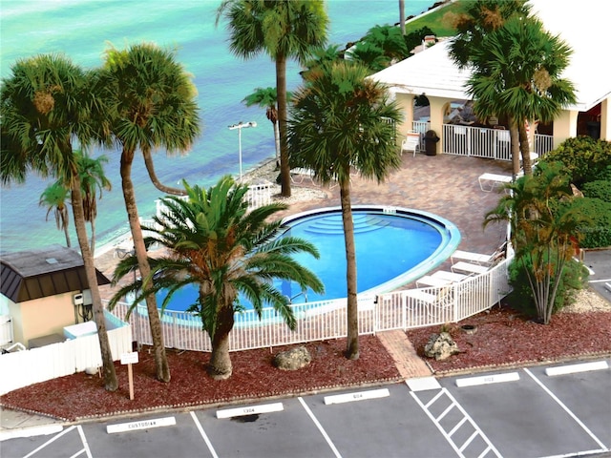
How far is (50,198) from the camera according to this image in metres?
32.3

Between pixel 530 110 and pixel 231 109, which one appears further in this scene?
pixel 231 109

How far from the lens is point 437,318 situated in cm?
2972

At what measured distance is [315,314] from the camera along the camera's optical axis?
29094mm

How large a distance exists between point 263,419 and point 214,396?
1.44 metres

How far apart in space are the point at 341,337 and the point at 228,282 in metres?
4.26

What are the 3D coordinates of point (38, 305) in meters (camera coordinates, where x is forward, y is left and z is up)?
(28.19, 6.22, -1.79)

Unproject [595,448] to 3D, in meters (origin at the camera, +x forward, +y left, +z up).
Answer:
(24.42, -5.85, -4.44)

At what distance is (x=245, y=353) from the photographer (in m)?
28.4

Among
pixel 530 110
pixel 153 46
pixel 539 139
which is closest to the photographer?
pixel 153 46

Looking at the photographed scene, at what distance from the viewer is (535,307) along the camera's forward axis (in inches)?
1176

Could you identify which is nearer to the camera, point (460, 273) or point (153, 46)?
point (153, 46)

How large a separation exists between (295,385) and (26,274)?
6772mm

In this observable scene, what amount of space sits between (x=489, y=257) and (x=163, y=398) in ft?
34.3

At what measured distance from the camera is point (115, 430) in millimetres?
25312

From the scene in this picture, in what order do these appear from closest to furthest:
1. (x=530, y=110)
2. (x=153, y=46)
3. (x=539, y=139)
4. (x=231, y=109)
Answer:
(x=153, y=46), (x=530, y=110), (x=539, y=139), (x=231, y=109)

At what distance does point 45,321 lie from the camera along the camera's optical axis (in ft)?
93.1

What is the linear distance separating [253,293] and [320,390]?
2871 millimetres

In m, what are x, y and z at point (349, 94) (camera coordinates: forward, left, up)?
(25.72, -0.94, 2.85)

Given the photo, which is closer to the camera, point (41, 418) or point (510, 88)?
point (41, 418)

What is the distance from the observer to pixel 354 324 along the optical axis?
27.6 meters

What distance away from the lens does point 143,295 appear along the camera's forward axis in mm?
25922

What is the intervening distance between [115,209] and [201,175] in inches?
187
